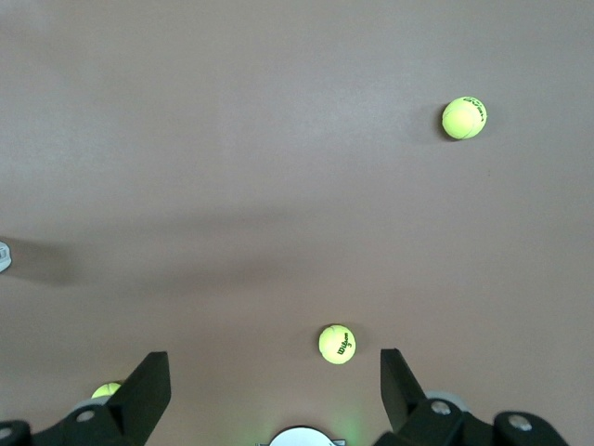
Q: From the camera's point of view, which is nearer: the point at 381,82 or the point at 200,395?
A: point at 381,82
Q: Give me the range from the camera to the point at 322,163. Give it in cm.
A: 63.6
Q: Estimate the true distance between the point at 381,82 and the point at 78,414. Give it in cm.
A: 61.8
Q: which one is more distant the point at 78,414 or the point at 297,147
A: point at 297,147
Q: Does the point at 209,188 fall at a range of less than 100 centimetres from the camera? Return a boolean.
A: true
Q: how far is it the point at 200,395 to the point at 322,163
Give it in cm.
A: 52.8
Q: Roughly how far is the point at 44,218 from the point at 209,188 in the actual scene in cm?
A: 31.9
